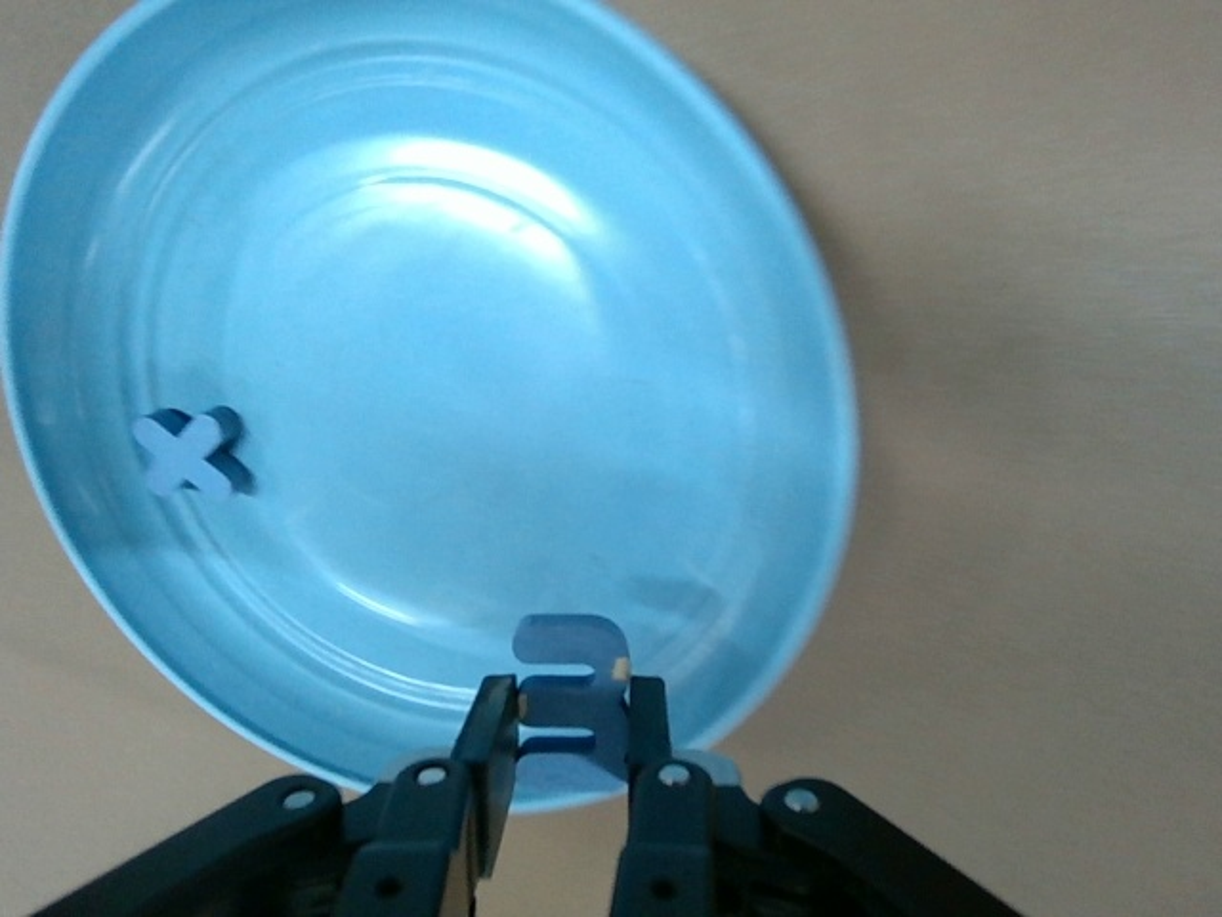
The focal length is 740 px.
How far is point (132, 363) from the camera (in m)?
0.19
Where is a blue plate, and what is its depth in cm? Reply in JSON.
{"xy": [764, 287], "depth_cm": 14.5}
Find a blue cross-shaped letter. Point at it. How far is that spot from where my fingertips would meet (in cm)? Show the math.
Where the fingertips would meet: at (570, 746), depth: about 16.4 cm
Blue cross-shaped letter: at (189, 453), depth: about 19.4 cm
Ahead = object depth - fingertip depth = 19.4 - 16.4 = 3.0 cm
Right of the fingertips: about -10.3 cm
Down from the fingertips: about -6.6 cm
Total distance = sqrt(ahead^2 + right^2 + down^2) = sqrt(3.0^2 + (-10.3)^2 + (-6.6)^2) = 12.6 cm
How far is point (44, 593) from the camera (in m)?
0.23
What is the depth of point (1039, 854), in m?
0.20
